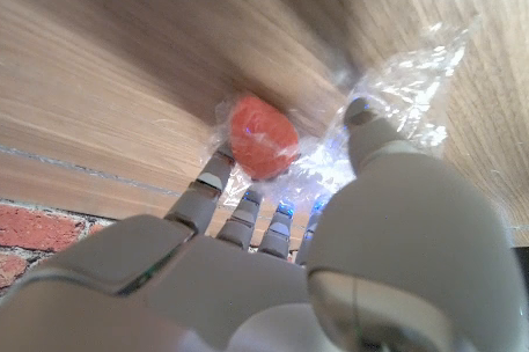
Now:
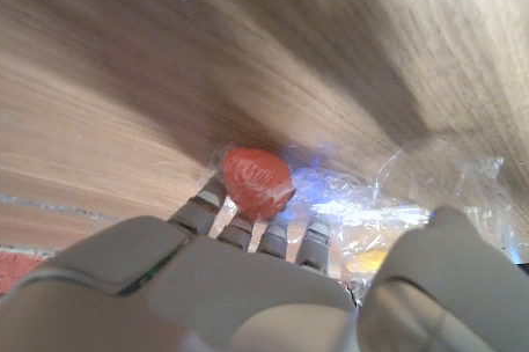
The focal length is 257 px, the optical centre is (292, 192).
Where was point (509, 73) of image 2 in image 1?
[517, 42]
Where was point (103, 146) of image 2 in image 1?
[103, 98]
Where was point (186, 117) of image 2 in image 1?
[187, 71]
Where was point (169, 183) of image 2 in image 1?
[169, 142]
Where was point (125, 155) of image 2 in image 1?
[125, 110]
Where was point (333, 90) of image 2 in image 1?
[338, 51]
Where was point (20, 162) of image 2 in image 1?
[18, 111]
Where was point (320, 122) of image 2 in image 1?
[322, 85]
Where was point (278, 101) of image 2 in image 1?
[281, 59]
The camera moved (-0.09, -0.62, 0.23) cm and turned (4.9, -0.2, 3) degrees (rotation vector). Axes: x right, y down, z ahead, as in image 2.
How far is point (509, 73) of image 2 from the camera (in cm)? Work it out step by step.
Same point in image 1: (517, 42)
Lens distortion: small, but non-square pixels can throw off triangulation
Depth ≈ 10.3 cm
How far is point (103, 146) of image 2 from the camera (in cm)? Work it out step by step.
Same point in image 1: (103, 98)
Lens distortion: small, but non-square pixels can throw off triangulation
Depth ≈ 14.1 cm
